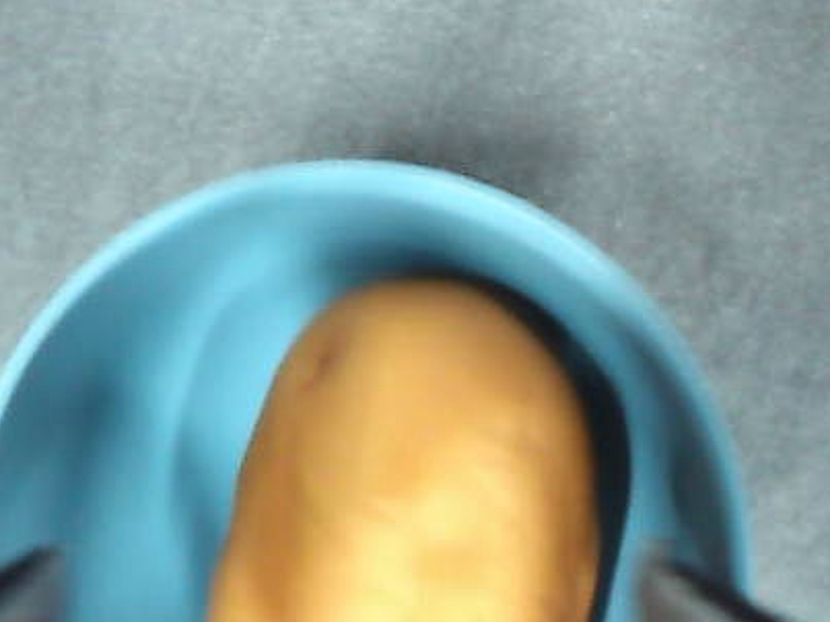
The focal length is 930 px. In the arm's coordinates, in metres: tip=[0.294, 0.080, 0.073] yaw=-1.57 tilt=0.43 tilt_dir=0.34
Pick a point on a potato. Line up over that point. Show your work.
Potato: at (408, 557)
Going straight down, the gripper lands at: (362, 566)
Gap right in the picture ≈ 0.006 m
Gap up in the picture ≈ 0.001 m
Picture right, in the arm's axes = (cos(yaw), sin(yaw)) = (cos(-1.57), sin(-1.57)) = (0.001, -1.000)
Picture up, in the arm's axes = (-sin(yaw), cos(yaw)) = (1.000, 0.001)
Move = gap right × picture right + gap up × picture up = 0.006 × (0.001, -1.000) + 0.001 × (1.000, 0.001) = (0.001, -0.006) m
New position = tip + move = (0.294, 0.080) + (0.001, -0.006) = (0.295, 0.074) m
Distance to move = √(0.001² + (-0.006)²) = 0.006 m
Already lined up (within 0.02 m)? 0.006 < 0.02, so yes
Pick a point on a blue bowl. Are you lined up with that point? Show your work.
Blue bowl: at (99, 515)
Going straight down, the gripper lands at: (362, 566)
Gap right in the picture ≈ -0.056 m
Gap up in the picture ≈ 0.002 m
Picture right, in the arm's axes = (cos(yaw), sin(yaw)) = (cos(-1.57), sin(-1.57)) = (0.001, -1.000)
Picture up, in the arm's axes = (-sin(yaw), cos(yaw)) = (1.000, 0.001)
Move = gap right × picture right + gap up × picture up = -0.056 × (0.001, -1.000) + 0.002 × (1.000, 0.001) = (0.002, 0.056) m
New position = tip + move = (0.294, 0.080) + (0.002, 0.056) = (0.296, 0.136) m
Distance to move = √(0.002² + 0.056²) = 0.056 m
Lined up (within 0.02 m)? 0.056 ≥ 0.02, so no
